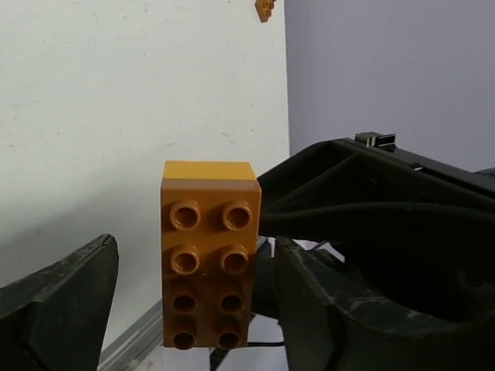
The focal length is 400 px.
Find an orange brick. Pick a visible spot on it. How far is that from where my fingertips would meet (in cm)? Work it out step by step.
Where the fingertips would meet: at (193, 245), depth ≈ 14.9 cm
Orange brick: at (208, 258), depth ≈ 13.2 cm
Ahead = object depth − fingertip depth = 13.2 − 14.9 = -1.7 cm
Right of the fingertips ≈ 0.5 cm
Down from the fingertips ≈ 0.3 cm
Straight-line distance = √(ahead² + right² + down²) = √((-1.7)² + 0.5² + 0.3²) = 1.8 cm
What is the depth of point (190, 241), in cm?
12.9
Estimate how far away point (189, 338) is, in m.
0.145
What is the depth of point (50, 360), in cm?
8.9
